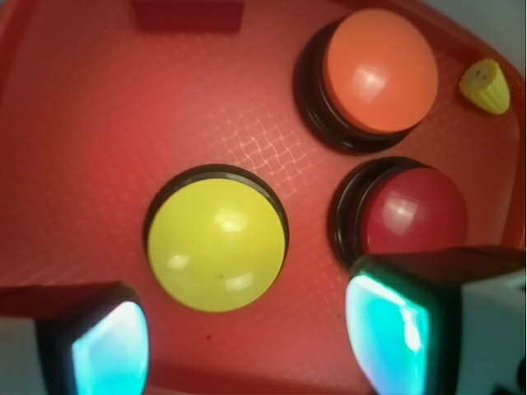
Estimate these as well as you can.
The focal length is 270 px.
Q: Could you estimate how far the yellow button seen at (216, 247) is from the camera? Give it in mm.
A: 135
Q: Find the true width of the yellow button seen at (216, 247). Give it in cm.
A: 7.0
